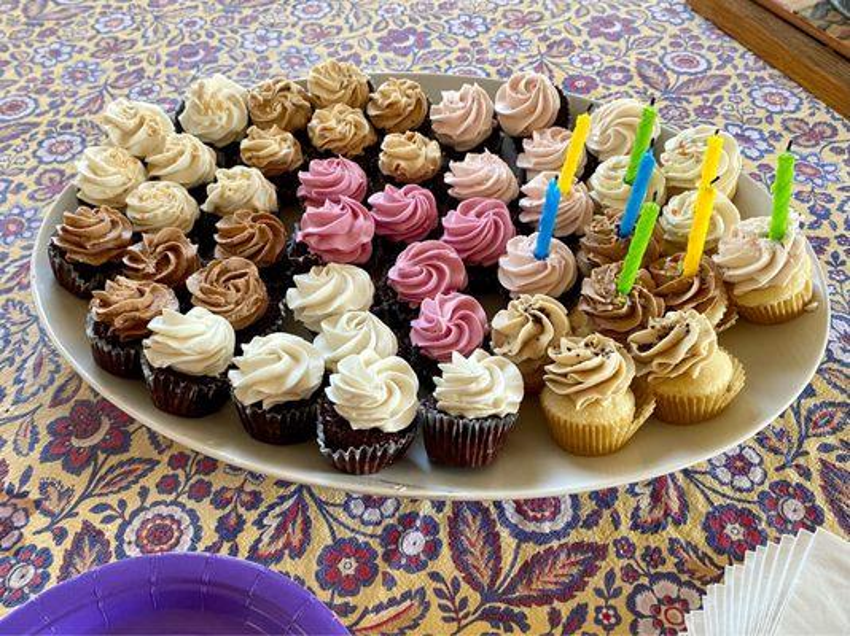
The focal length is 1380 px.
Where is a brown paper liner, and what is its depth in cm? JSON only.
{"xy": [594, 433], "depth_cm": 62.4}
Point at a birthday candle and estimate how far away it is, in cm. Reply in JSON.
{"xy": [637, 247], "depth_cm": 63.3}
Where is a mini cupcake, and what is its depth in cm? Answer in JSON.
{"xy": [368, 414], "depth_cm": 60.4}
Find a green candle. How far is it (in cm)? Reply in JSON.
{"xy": [782, 194], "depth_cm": 65.9}
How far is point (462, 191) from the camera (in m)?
0.74
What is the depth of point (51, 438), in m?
0.66
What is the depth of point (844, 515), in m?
0.64
